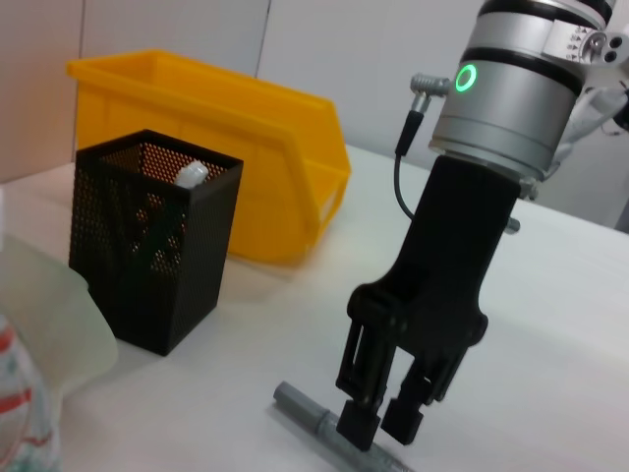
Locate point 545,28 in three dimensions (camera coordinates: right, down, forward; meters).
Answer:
(0.097, -0.086, 0.248)

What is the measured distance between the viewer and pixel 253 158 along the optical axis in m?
0.449

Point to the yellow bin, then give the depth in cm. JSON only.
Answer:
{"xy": [245, 127], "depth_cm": 43.8}

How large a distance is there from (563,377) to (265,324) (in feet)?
0.732

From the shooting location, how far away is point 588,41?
24.3 cm

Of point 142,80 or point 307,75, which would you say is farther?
point 307,75

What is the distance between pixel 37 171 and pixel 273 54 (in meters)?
0.469

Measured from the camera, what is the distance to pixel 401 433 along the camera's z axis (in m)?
0.311

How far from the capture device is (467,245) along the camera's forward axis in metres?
0.261

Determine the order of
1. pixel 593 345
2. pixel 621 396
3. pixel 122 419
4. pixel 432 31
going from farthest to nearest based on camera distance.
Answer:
pixel 432 31 > pixel 593 345 > pixel 621 396 > pixel 122 419

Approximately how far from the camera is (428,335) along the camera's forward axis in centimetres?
27.3

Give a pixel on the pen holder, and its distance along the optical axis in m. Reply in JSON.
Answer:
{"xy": [153, 256], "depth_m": 0.337}

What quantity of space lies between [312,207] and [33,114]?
26.3 centimetres

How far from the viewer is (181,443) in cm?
30.3

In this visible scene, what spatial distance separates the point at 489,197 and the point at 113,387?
0.220 metres

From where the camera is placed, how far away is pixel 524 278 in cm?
58.8

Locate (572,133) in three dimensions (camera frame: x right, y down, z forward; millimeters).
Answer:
(805, -322, 1842)

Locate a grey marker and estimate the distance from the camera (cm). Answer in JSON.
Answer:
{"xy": [311, 417], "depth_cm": 32.6}

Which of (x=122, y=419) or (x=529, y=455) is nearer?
(x=122, y=419)

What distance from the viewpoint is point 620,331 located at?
533 millimetres
